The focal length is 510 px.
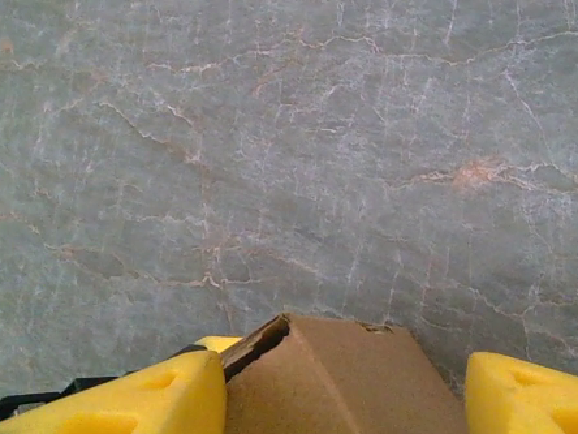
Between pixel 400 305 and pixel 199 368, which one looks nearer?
pixel 199 368

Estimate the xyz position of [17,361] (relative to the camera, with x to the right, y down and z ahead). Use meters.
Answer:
(-0.188, 0.100, 0.381)

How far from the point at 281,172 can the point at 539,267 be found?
0.424ft

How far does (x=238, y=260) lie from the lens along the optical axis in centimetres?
27.3

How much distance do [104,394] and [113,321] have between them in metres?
0.260

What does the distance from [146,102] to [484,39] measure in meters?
0.205

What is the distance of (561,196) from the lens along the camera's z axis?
0.185 m

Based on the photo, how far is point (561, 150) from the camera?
185 mm

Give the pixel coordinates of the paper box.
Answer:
(350, 392)

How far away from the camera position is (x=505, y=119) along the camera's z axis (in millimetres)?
197

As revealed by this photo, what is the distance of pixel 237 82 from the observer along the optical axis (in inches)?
10.95

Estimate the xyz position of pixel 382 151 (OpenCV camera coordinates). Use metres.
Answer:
(0.043, -0.030, 0.228)

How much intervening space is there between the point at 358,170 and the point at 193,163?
4.13 inches

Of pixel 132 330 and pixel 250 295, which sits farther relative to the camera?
pixel 132 330

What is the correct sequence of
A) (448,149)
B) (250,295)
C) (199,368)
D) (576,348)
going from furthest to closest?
1. (250,295)
2. (448,149)
3. (576,348)
4. (199,368)

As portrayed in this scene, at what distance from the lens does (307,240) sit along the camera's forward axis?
249 millimetres

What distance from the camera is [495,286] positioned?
199 mm

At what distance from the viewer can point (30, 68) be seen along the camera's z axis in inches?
15.42
